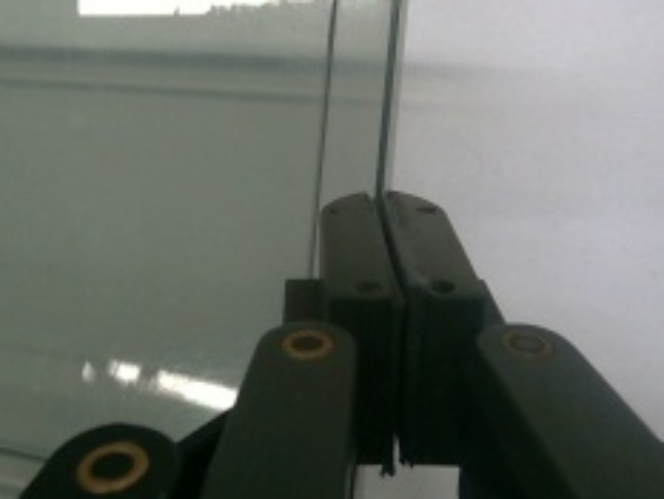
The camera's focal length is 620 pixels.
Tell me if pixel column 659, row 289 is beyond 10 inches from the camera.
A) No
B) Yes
A)
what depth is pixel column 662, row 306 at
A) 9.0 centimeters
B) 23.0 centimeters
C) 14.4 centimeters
C)
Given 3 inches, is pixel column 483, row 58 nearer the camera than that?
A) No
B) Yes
A)
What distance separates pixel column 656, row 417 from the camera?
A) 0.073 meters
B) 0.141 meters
B)
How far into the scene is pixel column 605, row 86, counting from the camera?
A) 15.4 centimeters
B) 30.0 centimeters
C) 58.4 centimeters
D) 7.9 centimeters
A)
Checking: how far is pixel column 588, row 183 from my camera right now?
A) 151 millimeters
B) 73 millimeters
A)
